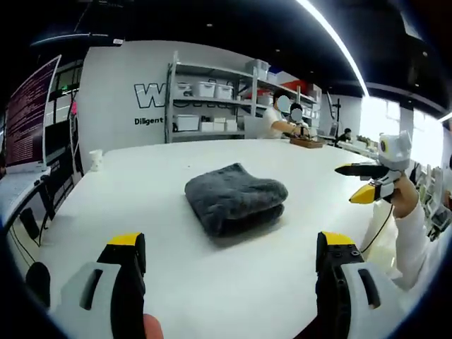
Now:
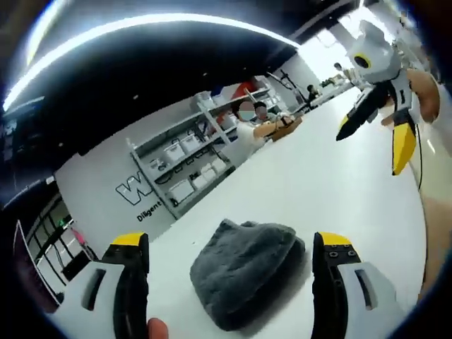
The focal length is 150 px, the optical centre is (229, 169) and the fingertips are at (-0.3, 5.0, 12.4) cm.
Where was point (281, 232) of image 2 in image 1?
[283, 189]
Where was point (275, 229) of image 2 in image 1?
[281, 185]
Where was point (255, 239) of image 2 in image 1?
[265, 183]
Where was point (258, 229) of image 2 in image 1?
[269, 179]
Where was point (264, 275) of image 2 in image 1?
[261, 206]
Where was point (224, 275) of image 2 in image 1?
[235, 191]
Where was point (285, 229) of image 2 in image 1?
[285, 190]
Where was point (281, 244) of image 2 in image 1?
[279, 196]
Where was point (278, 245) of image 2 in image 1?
[277, 195]
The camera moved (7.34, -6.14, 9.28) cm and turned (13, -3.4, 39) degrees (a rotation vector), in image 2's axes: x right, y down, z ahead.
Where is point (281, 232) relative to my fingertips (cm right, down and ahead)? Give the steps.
In image 1: (283, 189)
Lens distortion: too large to triangulate
Depth by eye ~ 16.1 cm
Right of the camera ~ 6.4 cm
Down from the camera ~ 7.6 cm
From the fingertips = (right, down, depth) - fingertips = (6.4, 7.6, 16.1) - (-0.3, 5.0, 12.4) = (6.7, 2.6, 3.7) cm
Between the fingers? no
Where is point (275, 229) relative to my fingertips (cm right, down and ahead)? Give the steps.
In image 1: (281, 185)
Lens distortion: too large to triangulate
Depth by eye ~ 16.6 cm
Right of the camera ~ 5.7 cm
Down from the camera ~ 7.3 cm
From the fingertips = (right, down, depth) - fingertips = (5.7, 7.3, 16.6) - (-0.3, 5.0, 12.4) = (6.0, 2.3, 4.2) cm
Between the fingers? no
